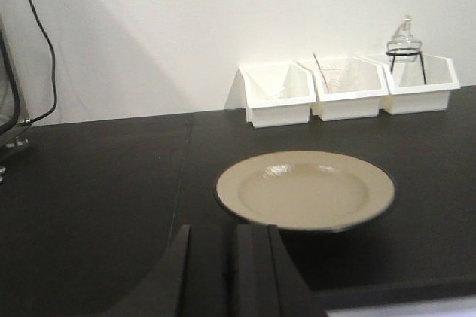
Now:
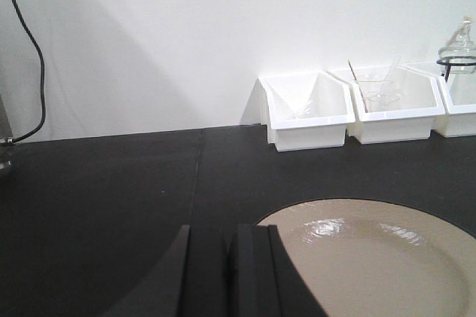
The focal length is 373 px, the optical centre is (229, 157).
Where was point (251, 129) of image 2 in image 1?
[234, 112]
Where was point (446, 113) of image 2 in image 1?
[389, 94]
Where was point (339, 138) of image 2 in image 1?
[304, 116]
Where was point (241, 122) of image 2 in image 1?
[225, 107]
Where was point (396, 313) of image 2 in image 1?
[318, 212]
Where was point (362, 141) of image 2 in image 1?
[323, 119]
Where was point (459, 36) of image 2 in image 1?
[401, 31]
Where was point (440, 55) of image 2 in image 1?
[388, 47]
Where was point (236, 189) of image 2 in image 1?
[219, 154]
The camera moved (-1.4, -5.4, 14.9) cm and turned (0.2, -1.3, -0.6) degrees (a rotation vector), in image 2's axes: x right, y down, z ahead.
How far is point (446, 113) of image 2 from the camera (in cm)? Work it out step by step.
Match in image 1: (389, 94)
Lens distortion: small
With the camera's turn undone = (389, 94) rotated by (-0.2, 1.3, 0.6) degrees = (400, 96)
Shift in x = 400 - 446 = -46 px
Pixels from centre = 400 - 229 = 171 px
Depth = (focal length × move right - pixels from centre × move ahead) / shift = (373 × (-1.4) - 171 × 14.9) / (-46) = (-522.2 - 2547.9) / (-46) = -3070.1 / (-46) = 66.7 cm
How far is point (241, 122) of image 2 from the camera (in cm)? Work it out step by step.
Match in image 1: (225, 107)
Lens distortion: small
With the camera's turn undone = (225, 107) rotated by (-0.2, 1.3, 0.6) degrees = (234, 108)
Shift in y = 108 - 122 = -14 px
Pixels from centre = 108 - 157 = -49 px
Depth = (focal length × move down - pixels from centre × move ahead) / shift = (373 × (-5.4) - (-49) × 14.9) / (-14) = (-2014.2 - (-730.1)) / (-14) = -1284.1 / (-14) = 91.7 cm
